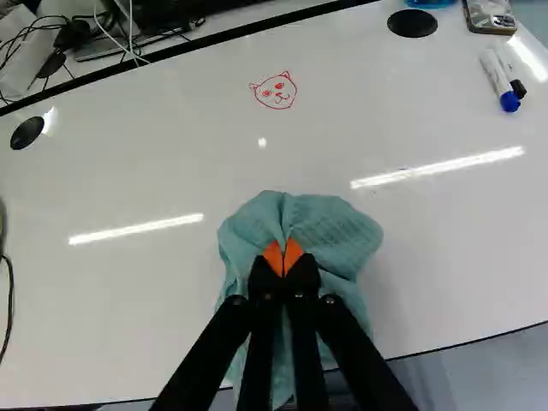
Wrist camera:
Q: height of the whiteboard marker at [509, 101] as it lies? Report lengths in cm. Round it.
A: 2cm.
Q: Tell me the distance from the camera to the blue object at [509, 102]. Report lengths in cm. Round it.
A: 28cm.
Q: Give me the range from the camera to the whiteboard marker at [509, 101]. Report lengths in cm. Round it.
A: 28cm.
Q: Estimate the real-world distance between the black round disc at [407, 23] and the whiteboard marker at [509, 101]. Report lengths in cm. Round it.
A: 24cm.
